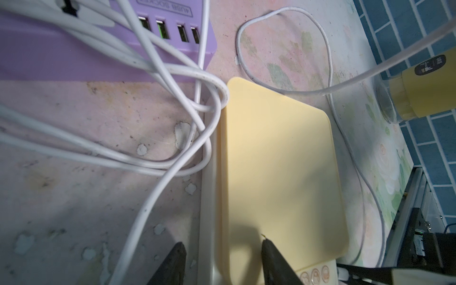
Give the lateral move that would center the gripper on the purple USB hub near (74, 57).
Should be 7.2 cm left.
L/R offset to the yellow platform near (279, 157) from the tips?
Should be 4.3 cm right.
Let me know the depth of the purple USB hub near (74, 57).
7.7 cm.
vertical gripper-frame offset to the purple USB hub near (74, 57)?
Roughly 9.2 cm up.
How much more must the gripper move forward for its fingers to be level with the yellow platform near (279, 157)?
Approximately 4.6 cm.
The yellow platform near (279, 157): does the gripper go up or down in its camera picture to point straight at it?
Go up.
